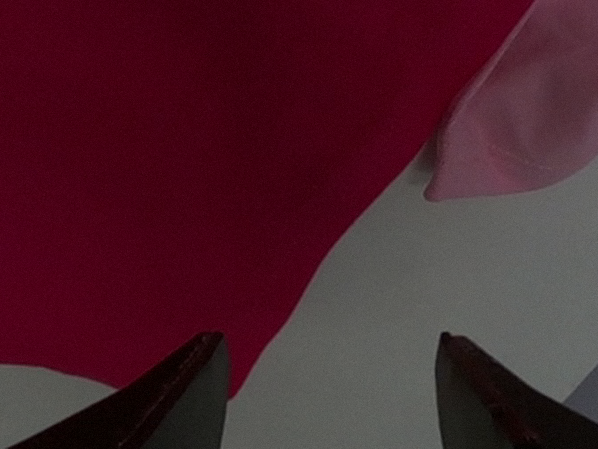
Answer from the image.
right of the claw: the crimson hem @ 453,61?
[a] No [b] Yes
b
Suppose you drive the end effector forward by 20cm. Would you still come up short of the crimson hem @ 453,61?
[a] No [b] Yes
a
